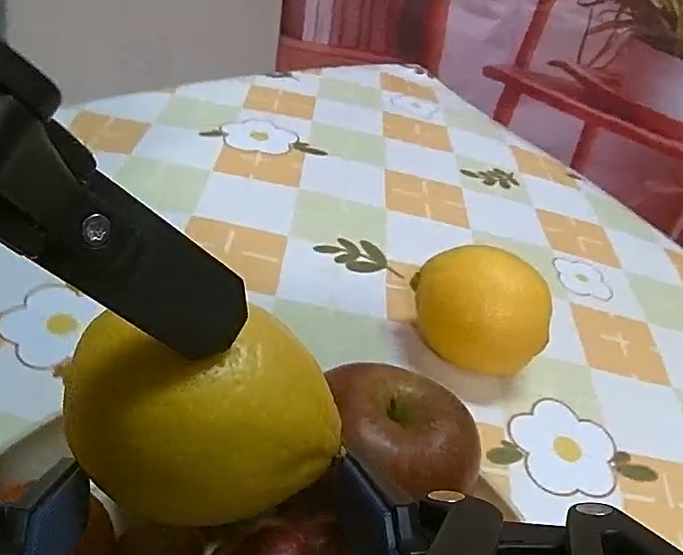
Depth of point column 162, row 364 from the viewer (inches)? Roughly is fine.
5 inches
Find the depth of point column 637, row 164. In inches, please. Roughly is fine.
36 inches
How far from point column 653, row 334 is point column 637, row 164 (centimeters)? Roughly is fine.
61 centimeters
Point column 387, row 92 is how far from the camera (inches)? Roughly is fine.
24 inches
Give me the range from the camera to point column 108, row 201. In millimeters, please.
100 millimeters
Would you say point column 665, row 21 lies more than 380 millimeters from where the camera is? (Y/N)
Y
